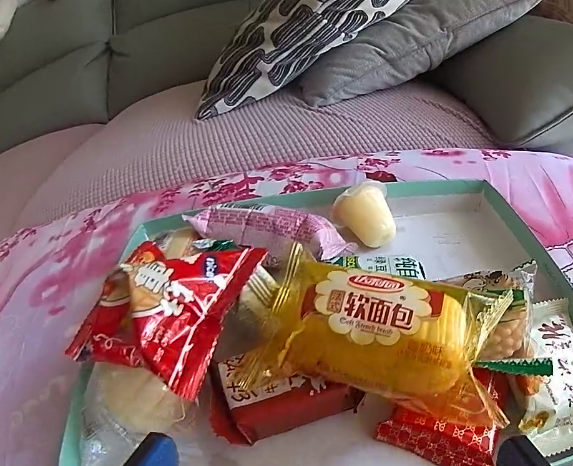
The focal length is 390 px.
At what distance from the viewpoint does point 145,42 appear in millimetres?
872

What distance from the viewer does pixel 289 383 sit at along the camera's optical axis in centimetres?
16.6

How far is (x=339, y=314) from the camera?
0.429 feet

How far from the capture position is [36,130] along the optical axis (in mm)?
892

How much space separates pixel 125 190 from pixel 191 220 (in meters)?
0.248

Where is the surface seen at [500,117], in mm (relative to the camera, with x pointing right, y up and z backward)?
(270, 168, -438)

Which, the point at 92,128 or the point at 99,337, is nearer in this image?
the point at 99,337

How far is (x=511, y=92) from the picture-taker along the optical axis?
0.428 metres

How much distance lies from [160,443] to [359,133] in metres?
0.424

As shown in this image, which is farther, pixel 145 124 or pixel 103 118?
pixel 103 118

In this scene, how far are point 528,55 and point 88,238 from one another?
587 mm

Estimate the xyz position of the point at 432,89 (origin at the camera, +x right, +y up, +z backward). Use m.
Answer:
(0.216, 0.237, -0.547)

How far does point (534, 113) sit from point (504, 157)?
0.103 m

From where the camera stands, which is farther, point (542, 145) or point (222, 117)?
point (222, 117)

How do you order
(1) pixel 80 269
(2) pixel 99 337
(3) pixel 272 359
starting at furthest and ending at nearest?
(1) pixel 80 269, (3) pixel 272 359, (2) pixel 99 337

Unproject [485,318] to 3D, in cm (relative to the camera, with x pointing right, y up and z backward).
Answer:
(7.9, -3.1, -13.5)

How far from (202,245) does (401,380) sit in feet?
0.444

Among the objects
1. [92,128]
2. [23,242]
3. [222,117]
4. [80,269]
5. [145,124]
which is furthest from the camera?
[92,128]

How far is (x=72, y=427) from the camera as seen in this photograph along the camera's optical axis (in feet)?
0.525

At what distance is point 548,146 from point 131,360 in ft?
1.687

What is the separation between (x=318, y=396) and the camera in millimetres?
159

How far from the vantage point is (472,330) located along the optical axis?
0.130 meters

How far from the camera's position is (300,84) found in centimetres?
54.2
